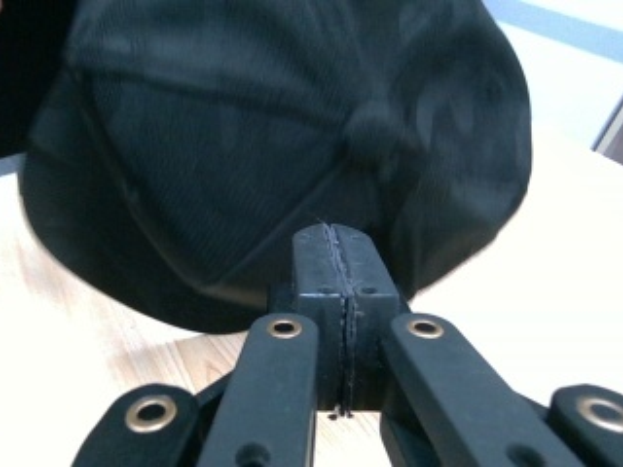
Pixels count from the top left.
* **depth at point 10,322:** 0.271m
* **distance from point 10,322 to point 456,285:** 0.315m
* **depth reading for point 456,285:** 0.325m
